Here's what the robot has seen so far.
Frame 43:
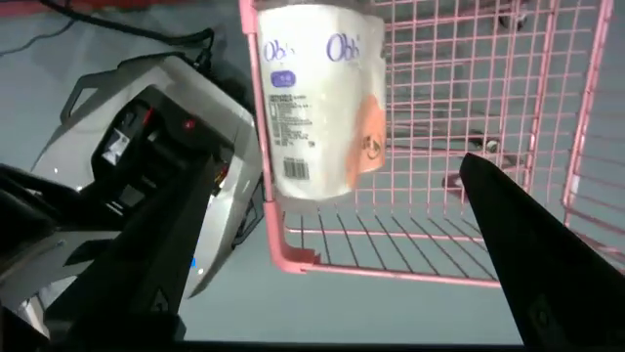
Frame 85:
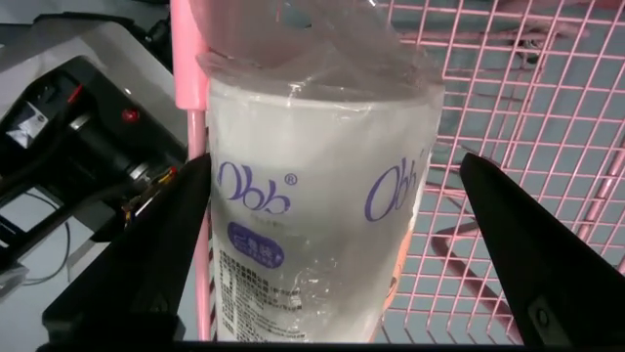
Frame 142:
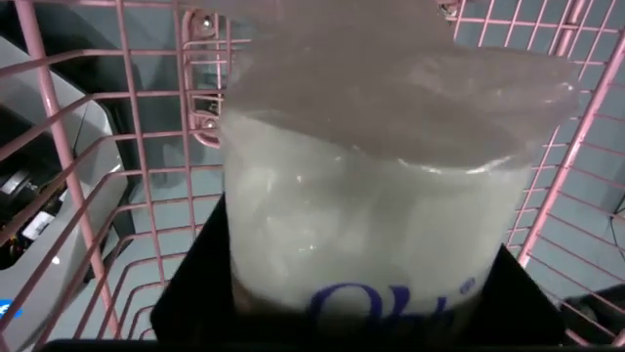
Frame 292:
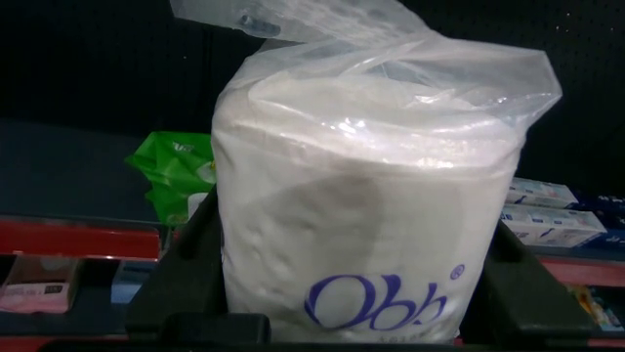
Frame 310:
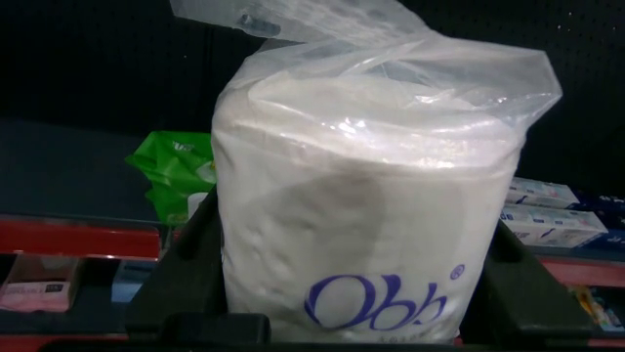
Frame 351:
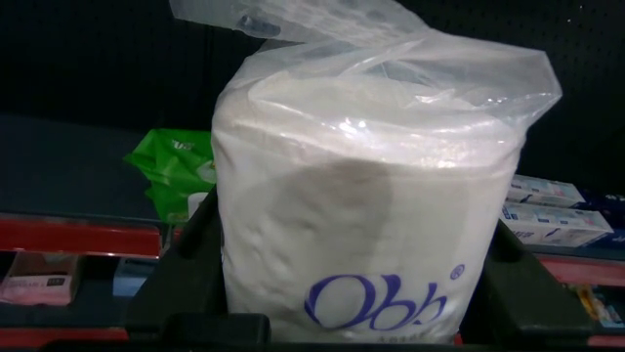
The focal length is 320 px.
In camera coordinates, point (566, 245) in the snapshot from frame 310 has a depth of 0.488 m.
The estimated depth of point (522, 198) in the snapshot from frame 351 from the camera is 0.466 m.
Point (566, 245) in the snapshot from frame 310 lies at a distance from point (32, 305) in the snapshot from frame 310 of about 0.942 m.
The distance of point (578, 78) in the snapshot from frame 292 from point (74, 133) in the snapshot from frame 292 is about 0.818 m.
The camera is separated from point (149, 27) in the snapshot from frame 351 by 0.461 m.
